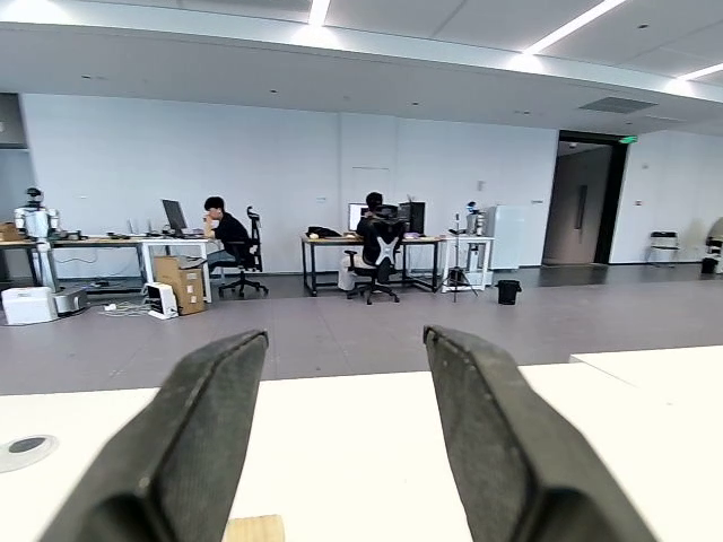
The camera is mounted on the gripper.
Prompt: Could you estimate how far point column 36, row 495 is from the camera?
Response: Around 29.4 cm.

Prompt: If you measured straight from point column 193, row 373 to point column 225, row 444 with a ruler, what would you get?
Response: I'd say 1.7 cm.

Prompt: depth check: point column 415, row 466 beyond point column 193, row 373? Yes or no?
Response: yes

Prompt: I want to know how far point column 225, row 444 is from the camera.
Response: 7.3 cm or so.

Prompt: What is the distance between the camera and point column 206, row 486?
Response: It's about 6.6 cm away.

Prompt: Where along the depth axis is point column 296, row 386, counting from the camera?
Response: Looks like 46.8 cm.

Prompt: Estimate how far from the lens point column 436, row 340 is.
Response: Around 9.0 cm.

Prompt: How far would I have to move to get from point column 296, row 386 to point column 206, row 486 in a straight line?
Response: About 41.4 cm, straight-line.

